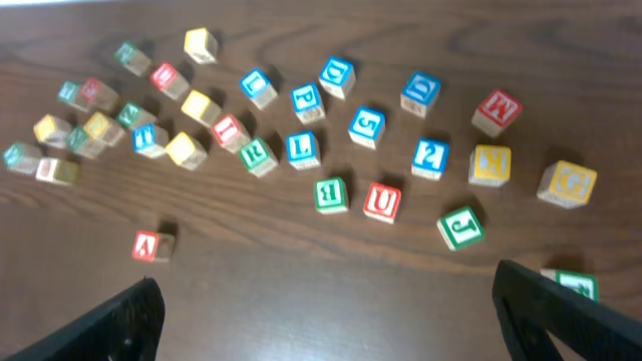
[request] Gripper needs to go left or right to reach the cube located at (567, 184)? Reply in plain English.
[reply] To grasp the cube located at (567, 184), the jaws have to slide right.
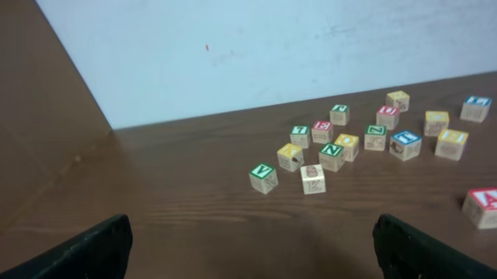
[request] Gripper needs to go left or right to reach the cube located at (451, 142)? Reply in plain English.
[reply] To grasp the cube located at (451, 142), the jaws have to slide right.
